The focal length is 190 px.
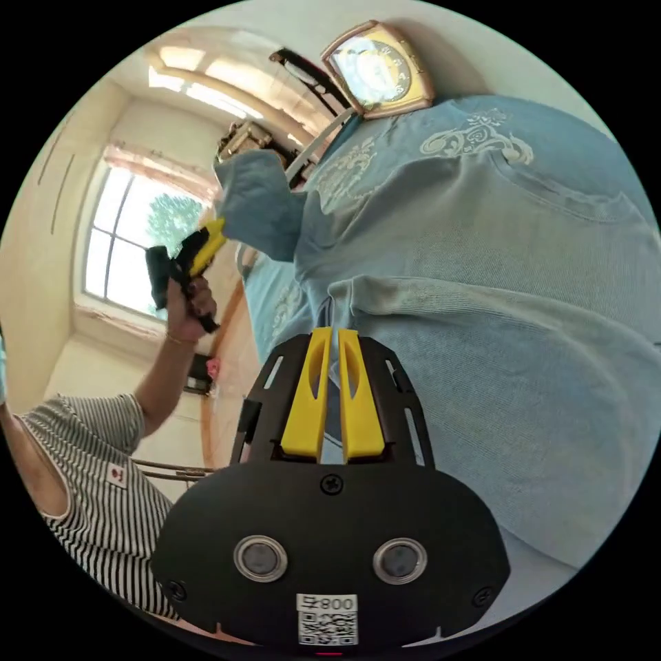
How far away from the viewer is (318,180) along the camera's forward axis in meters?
0.68

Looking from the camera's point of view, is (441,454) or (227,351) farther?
(227,351)

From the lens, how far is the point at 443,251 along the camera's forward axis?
247 mm

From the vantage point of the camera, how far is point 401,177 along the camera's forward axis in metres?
0.30

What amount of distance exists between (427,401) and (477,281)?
169mm

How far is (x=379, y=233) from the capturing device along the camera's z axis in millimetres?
351

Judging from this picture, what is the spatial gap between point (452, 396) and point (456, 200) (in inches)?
12.14

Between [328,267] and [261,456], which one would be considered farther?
[328,267]

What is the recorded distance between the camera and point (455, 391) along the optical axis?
19.8 centimetres

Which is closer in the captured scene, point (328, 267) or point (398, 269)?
point (398, 269)

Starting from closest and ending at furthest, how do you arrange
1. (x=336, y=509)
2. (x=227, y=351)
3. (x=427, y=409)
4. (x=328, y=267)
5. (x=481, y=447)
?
(x=336, y=509) < (x=481, y=447) < (x=427, y=409) < (x=328, y=267) < (x=227, y=351)

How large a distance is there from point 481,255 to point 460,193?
132 millimetres

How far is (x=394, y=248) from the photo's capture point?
1.039 ft

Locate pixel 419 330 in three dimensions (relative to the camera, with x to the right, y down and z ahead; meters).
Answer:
(0.115, -0.009, 0.248)

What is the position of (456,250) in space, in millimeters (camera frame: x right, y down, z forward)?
(178, -127, 233)

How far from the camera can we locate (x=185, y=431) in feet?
10.58

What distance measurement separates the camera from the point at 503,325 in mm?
169

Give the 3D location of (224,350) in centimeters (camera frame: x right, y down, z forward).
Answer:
(-233.3, 26.4, 369.6)

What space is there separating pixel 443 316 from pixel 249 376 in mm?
2671

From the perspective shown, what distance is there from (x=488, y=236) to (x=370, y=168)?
46.0cm

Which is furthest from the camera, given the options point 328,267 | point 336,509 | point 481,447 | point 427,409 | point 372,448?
point 328,267

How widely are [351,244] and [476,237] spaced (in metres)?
0.26

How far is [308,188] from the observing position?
0.71 meters
